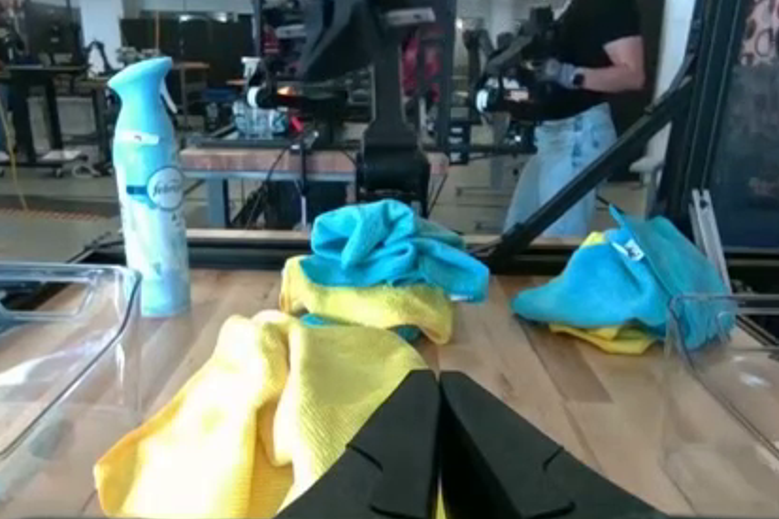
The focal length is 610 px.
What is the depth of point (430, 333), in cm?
56.8
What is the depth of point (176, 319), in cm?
60.7
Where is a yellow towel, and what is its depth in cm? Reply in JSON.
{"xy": [619, 338], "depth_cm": 55.9}
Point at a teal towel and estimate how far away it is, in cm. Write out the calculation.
Pixel: (623, 278)
Edge pixels: (578, 249), (655, 334)
Size in pixels = √((655 − 578)² + (334 − 249)²) = 115 px
Real size ≈ 11.3 cm
Depth = focal length × real size / size in pixels = 610 × 11.3 / 115 = 59.9 cm
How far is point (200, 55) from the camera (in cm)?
406.3
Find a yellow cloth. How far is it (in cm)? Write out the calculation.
Pixel: (380, 306)
Edge pixels: (283, 282), (451, 318)
Size in pixels = √((451 − 283)² + (318 − 282)²) = 172 px
Real size ≈ 16.9 cm
Depth = focal length × real size / size in pixels = 610 × 16.9 / 172 = 59.9 cm
